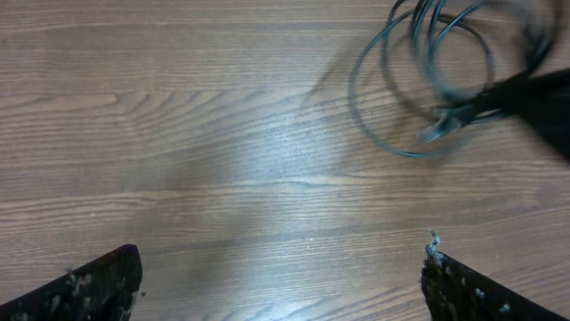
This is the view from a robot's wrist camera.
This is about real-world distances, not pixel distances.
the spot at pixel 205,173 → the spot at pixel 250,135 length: 8 centimetres.
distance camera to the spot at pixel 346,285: 39 centimetres.
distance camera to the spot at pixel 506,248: 43 centimetres.
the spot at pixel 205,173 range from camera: 37 centimetres.
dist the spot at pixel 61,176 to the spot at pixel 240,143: 22 centimetres.
